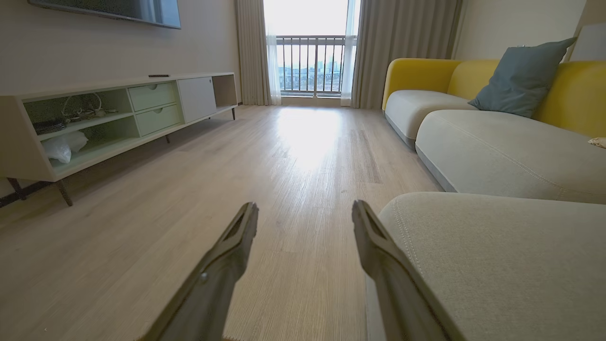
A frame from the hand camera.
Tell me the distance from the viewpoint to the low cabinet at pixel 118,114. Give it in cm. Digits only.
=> 127.4
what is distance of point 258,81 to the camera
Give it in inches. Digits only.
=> 134.2
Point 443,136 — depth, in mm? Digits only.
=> 1174
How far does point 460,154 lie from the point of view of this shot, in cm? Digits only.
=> 99.7
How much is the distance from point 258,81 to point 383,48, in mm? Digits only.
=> 1776
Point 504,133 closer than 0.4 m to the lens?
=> no
